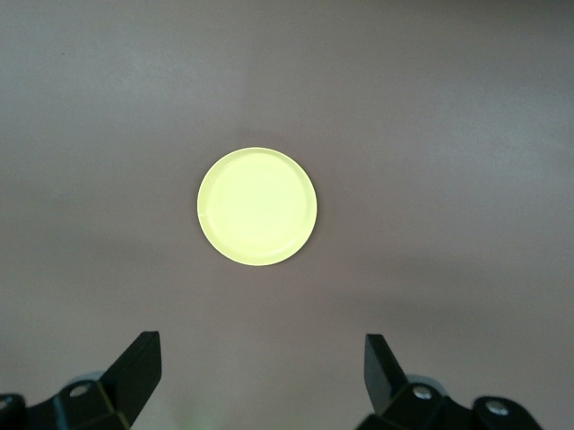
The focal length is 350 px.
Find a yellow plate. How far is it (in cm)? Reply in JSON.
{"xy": [256, 197], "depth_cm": 54.7}
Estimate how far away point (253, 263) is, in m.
0.557
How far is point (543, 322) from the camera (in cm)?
57.4
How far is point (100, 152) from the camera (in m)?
0.548
